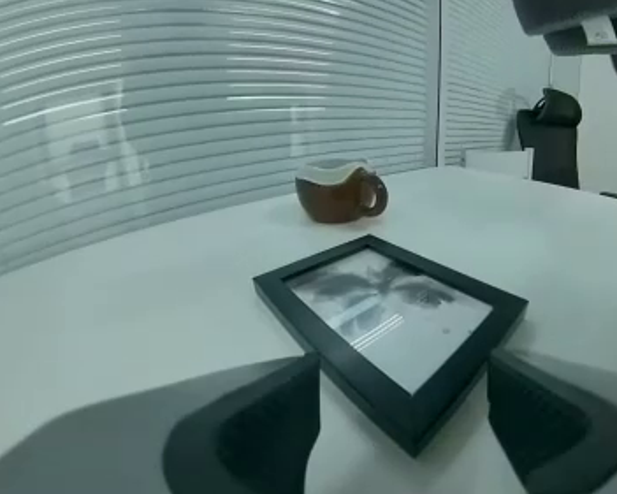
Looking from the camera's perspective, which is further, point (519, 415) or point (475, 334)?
point (475, 334)

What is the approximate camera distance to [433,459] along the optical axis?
8.2cm

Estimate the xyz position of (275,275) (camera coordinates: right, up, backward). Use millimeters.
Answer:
(-26, -21, -211)

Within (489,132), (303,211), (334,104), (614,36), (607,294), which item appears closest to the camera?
(614,36)

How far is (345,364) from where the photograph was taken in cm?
12.7

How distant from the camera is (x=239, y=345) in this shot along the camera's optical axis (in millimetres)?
164

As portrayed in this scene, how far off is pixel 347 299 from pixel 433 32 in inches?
28.01

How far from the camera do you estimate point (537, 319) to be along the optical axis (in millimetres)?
130

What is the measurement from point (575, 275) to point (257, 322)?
0.262 metres

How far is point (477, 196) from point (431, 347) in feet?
1.223

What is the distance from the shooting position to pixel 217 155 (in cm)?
42.8

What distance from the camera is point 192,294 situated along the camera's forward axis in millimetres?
221

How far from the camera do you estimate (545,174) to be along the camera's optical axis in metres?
0.802

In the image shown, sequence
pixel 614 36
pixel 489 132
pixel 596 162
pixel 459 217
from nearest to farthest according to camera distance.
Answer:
pixel 614 36 < pixel 459 217 < pixel 489 132 < pixel 596 162

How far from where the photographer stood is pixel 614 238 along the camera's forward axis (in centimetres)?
18.3

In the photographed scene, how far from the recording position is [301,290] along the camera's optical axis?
19.4cm

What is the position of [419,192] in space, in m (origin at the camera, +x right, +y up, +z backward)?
(0.193, 0.097, -0.435)

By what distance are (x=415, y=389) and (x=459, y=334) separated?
0.045 meters

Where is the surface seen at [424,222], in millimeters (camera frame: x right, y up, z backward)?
(141, 30, -304)

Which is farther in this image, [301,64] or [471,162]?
[471,162]

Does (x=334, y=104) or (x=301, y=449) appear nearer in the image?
(x=301, y=449)

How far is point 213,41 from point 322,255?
379 millimetres

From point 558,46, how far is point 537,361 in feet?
0.577
